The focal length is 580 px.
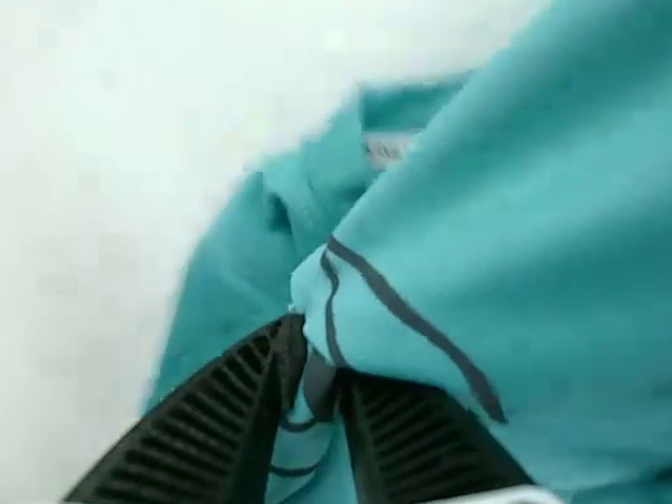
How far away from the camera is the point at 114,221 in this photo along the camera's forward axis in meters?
0.211

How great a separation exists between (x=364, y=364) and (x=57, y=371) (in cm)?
16.1

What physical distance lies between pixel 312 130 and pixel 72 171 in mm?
92

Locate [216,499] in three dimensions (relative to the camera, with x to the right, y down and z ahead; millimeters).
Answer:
(-17, 35, 81)

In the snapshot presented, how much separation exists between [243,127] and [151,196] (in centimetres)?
4.2

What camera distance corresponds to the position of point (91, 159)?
0.211 metres

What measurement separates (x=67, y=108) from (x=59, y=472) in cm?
14.0

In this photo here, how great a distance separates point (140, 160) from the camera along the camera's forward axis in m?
0.206

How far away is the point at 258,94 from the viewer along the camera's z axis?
0.192 meters

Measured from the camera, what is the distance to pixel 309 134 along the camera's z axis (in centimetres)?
18.9

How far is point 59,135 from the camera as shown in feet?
0.700

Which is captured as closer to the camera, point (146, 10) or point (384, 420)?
point (384, 420)

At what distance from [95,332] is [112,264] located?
1.07 inches

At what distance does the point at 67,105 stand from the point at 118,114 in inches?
0.83

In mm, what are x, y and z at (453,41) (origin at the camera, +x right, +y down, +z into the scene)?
(35, -63, 174)

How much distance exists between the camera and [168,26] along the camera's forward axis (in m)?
0.197

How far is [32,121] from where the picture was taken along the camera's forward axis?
0.216 meters

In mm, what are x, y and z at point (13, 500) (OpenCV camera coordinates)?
(-131, 101, 236)

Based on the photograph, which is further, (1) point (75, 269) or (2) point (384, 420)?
(1) point (75, 269)

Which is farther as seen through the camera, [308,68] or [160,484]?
[308,68]

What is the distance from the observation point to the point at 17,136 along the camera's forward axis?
0.218 metres

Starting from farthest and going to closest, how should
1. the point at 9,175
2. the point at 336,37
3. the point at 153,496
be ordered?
the point at 9,175 → the point at 336,37 → the point at 153,496

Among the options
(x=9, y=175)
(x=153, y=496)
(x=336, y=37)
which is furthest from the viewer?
(x=9, y=175)
